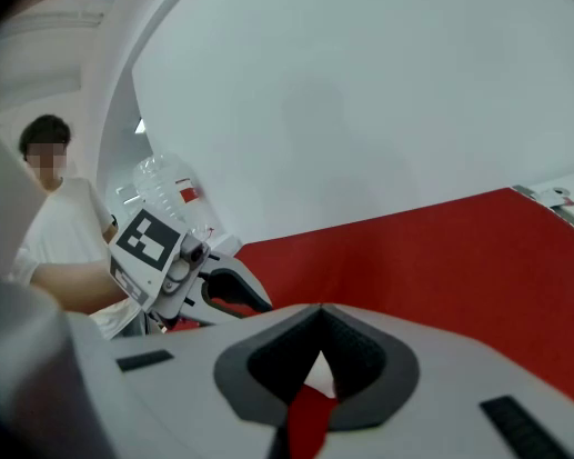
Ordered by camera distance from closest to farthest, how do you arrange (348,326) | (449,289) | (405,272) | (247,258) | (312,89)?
(348,326), (449,289), (405,272), (312,89), (247,258)

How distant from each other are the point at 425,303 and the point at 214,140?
843 millimetres

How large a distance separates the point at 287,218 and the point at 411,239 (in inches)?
17.88

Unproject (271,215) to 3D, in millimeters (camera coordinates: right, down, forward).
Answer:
(-65, -59, 697)

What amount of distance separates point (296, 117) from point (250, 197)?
14.30 inches

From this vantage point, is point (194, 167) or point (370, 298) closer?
point (370, 298)

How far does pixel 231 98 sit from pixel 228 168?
274 mm

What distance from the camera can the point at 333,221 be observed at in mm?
597

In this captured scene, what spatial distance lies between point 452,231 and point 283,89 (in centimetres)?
64.2

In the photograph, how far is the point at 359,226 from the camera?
0.53 m

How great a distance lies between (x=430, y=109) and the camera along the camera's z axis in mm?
298

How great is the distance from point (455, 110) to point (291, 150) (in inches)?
20.99

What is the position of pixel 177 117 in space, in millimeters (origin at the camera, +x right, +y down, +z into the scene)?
(-547, -520, 658)

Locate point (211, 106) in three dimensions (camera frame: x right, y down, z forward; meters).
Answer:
(-0.321, -0.484, 0.566)

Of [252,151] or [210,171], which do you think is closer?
[252,151]

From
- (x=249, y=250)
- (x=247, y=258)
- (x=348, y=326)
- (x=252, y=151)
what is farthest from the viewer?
(x=249, y=250)

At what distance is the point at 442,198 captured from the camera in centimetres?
39.2

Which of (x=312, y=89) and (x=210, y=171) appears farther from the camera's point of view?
(x=210, y=171)

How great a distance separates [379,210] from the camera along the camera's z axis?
19.96 inches

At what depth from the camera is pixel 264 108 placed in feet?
1.63

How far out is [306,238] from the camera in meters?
0.62

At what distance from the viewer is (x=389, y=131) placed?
382mm

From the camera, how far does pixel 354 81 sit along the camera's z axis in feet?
1.16
